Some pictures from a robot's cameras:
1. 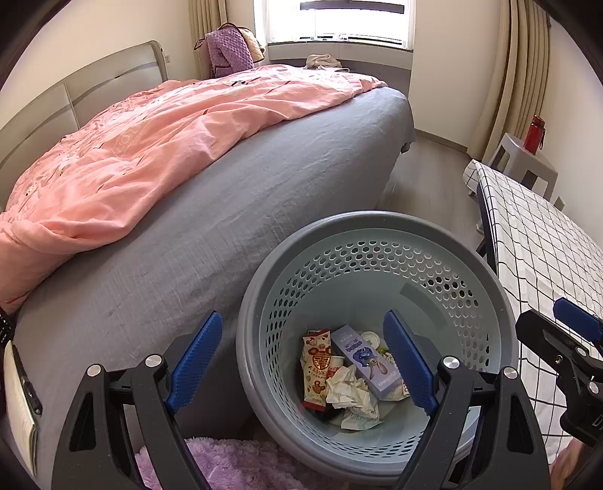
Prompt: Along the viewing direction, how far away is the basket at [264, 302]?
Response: 7.9 inches.

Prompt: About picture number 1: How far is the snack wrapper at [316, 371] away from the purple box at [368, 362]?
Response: 3.3 inches.

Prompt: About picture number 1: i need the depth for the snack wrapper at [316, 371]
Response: 12.2 inches.

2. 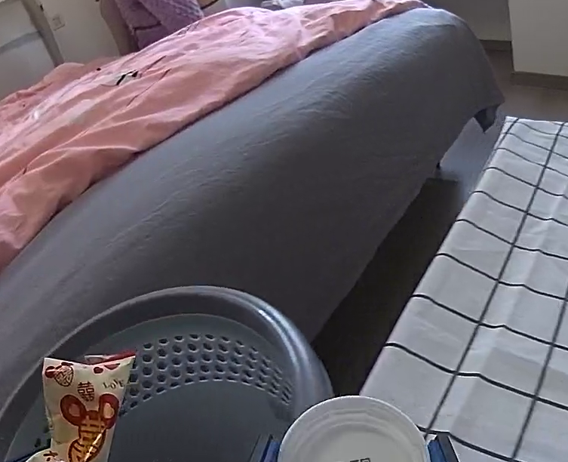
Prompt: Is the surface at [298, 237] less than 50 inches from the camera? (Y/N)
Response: Y.

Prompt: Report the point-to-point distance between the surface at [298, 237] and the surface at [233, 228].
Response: 4.1 inches.

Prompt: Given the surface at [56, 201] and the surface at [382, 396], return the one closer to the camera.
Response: The surface at [382, 396].

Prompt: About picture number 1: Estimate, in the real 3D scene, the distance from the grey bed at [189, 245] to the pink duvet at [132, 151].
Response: 12.3 inches.

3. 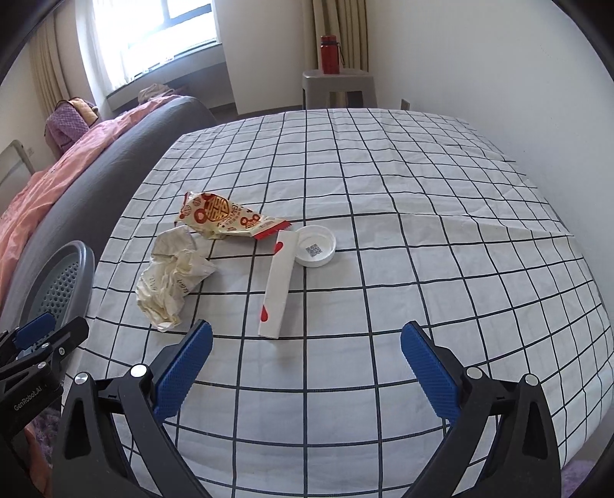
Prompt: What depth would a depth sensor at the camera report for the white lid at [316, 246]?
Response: 8.4 inches.

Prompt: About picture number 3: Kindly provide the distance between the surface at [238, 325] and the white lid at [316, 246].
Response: 3.8 inches.

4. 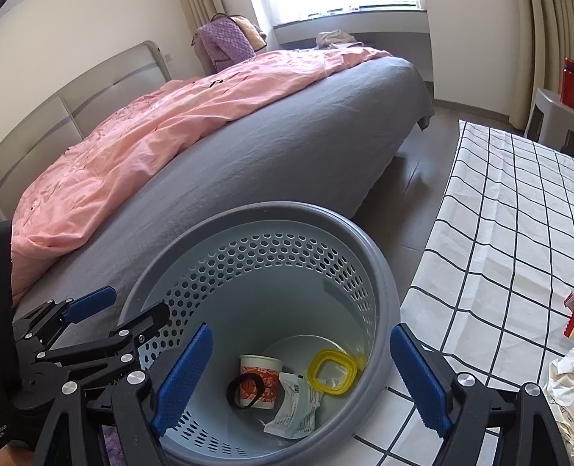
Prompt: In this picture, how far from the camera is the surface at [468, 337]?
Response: 5.6 inches.

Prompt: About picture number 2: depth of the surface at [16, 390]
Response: 12.0 inches.

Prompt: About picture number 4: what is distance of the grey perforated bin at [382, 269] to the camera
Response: 7.1 inches.

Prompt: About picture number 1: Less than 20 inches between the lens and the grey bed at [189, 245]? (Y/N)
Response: Y.

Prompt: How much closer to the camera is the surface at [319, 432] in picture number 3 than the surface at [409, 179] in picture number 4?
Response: 35.7 inches.

